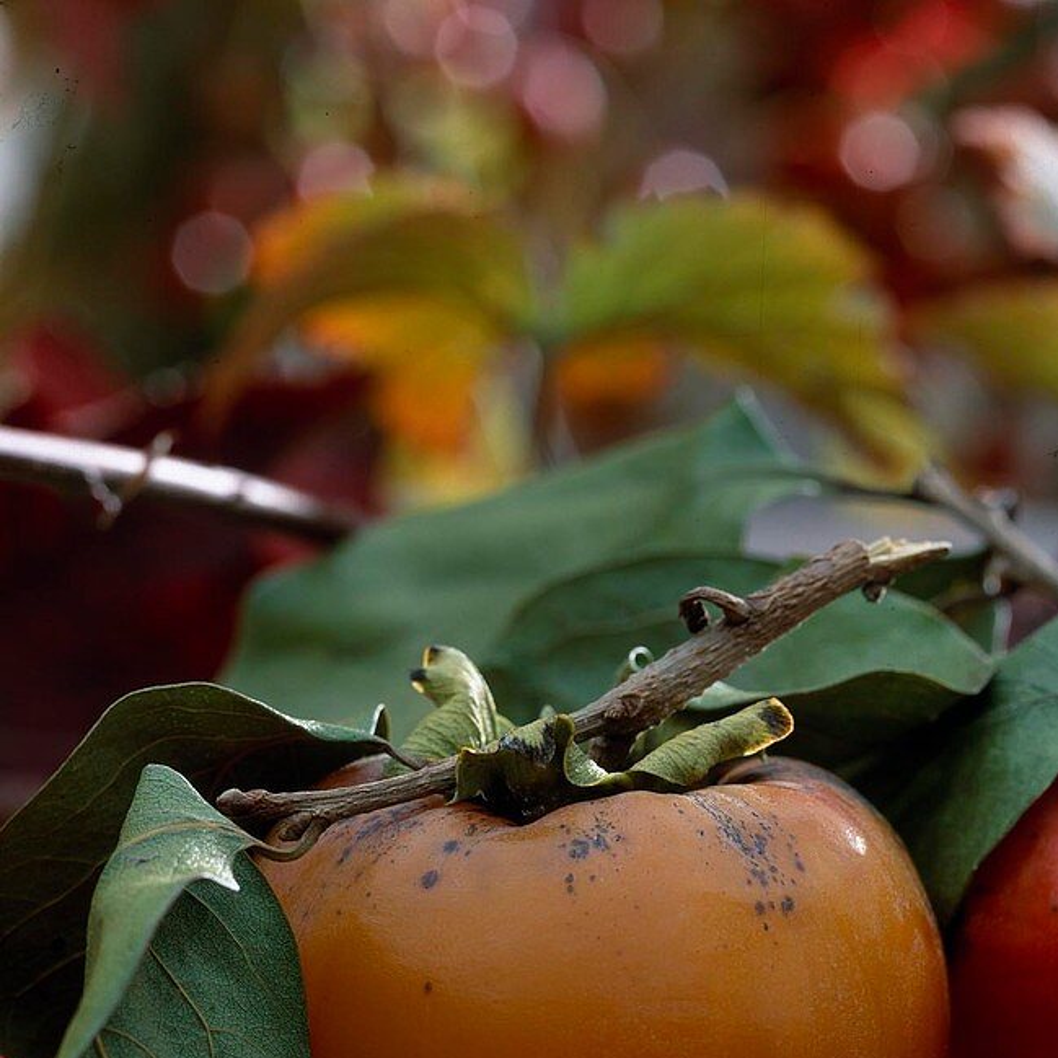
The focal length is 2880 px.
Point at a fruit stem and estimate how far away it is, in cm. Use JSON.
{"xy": [626, 696], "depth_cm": 30.8}
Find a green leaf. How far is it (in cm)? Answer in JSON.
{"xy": [496, 566], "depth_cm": 42.1}
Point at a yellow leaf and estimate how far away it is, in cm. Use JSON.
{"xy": [752, 307], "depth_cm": 49.8}
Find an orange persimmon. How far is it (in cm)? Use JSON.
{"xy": [613, 1037], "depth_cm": 29.0}
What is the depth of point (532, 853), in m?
0.294
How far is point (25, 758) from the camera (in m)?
0.507
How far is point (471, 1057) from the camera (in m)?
0.290
